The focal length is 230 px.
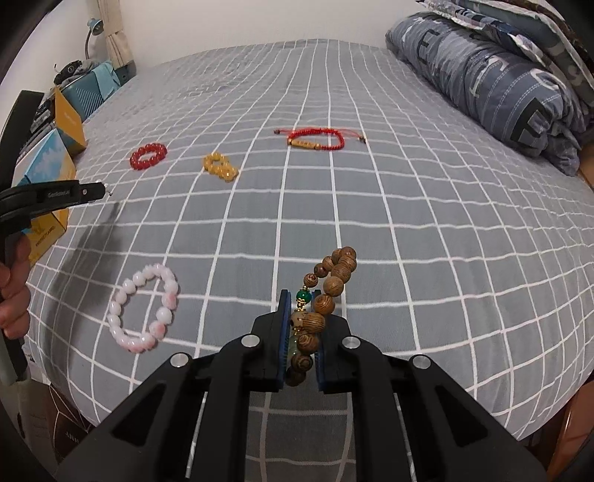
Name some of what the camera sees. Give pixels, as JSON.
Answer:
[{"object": "pink bead bracelet", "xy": [144, 308]}, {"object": "brown wooden bead bracelet", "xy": [327, 289]}]

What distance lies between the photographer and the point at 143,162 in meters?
0.259

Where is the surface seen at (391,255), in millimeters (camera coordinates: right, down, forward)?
(71, 11, 174)

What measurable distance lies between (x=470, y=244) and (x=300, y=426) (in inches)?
8.12

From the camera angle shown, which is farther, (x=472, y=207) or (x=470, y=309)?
(x=472, y=207)

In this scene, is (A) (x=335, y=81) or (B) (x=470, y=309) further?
(A) (x=335, y=81)

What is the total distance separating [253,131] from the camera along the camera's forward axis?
0.299 meters

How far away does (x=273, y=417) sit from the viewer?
0.103m

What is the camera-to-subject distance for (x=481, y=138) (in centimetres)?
32.6

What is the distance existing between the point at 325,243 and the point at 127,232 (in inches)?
8.05

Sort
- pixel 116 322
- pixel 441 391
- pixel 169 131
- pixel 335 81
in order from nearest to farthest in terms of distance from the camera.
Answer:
pixel 441 391
pixel 116 322
pixel 169 131
pixel 335 81

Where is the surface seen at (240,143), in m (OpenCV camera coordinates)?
(-0.082, -0.130, 0.276)

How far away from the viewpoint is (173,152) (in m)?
0.277

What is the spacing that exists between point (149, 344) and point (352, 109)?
44.0 cm

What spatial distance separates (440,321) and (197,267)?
0.623ft

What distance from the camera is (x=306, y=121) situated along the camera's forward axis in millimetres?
318

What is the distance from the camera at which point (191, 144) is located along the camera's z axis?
0.942 feet

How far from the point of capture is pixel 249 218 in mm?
196
